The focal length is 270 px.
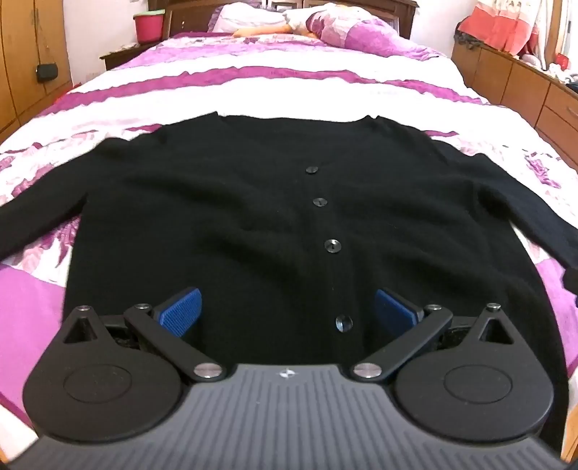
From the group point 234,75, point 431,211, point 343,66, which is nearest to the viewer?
point 431,211

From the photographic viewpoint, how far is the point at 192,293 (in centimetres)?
12.4

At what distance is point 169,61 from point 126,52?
1.051 m

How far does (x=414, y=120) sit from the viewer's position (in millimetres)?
413

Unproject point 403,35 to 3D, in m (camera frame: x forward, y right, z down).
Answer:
(1.678, 0.954, -1.582)

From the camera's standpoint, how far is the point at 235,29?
1.443m

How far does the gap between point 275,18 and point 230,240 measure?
1859mm

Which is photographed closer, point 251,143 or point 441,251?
point 441,251

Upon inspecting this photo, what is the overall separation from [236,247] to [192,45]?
1.425 m

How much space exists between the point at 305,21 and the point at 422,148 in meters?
1.301

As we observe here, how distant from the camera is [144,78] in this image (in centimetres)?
63.9

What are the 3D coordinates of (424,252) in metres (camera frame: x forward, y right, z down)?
(0.195, 0.108, 0.021)

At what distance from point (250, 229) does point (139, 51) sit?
198.8 cm

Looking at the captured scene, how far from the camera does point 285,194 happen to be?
23.8 cm

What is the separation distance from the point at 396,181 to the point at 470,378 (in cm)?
23.1

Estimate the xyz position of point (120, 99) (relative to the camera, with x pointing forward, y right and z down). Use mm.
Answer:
(460, -366, -278)

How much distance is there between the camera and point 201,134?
0.324 meters

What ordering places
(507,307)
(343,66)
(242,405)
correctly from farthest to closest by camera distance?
(343,66)
(507,307)
(242,405)

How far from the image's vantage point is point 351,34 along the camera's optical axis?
35.35 inches

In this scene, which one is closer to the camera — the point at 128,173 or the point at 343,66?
the point at 128,173

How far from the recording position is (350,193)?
0.241m

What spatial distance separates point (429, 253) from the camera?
19.6cm

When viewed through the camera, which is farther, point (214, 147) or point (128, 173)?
point (214, 147)
